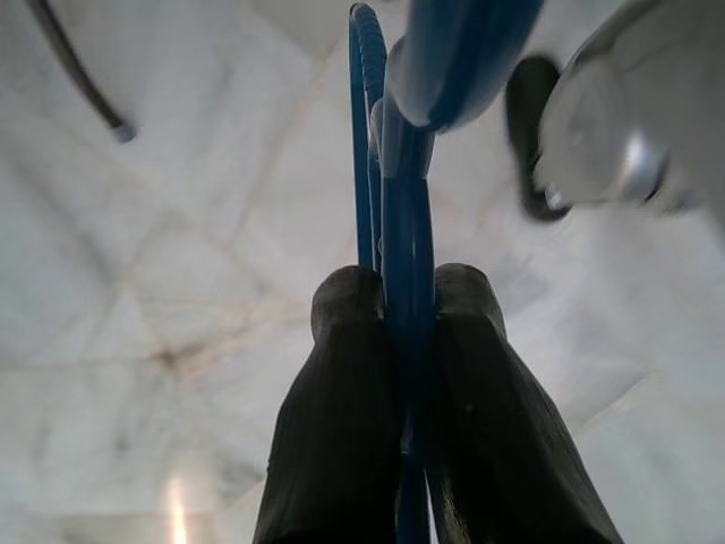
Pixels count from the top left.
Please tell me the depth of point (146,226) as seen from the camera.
Around 65.6 cm.

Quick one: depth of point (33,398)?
Somewhere near 82.8 cm.

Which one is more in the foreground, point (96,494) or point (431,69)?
Point (431,69) is in front.

